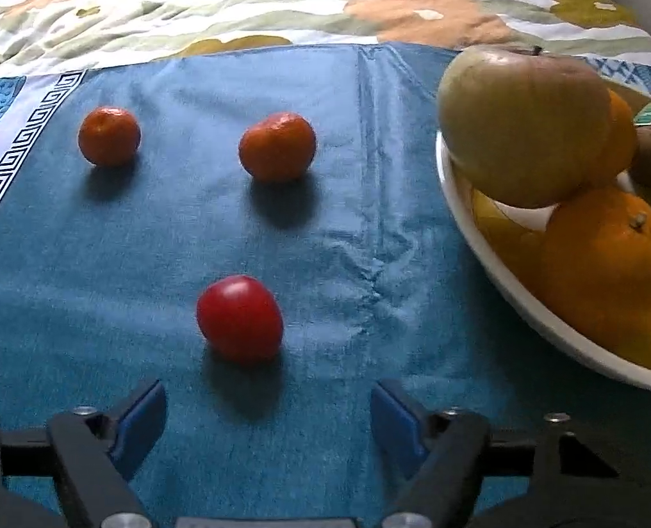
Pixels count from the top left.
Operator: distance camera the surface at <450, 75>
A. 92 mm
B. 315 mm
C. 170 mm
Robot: C. 170 mm
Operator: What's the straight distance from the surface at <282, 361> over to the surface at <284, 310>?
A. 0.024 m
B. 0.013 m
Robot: A. 0.024 m
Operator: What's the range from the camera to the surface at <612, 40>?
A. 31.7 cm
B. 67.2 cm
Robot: B. 67.2 cm
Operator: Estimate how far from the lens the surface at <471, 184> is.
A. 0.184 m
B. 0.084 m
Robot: A. 0.184 m
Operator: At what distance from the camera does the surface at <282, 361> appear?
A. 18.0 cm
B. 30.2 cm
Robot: A. 18.0 cm
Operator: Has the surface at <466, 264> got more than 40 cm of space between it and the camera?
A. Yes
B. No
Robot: B. No
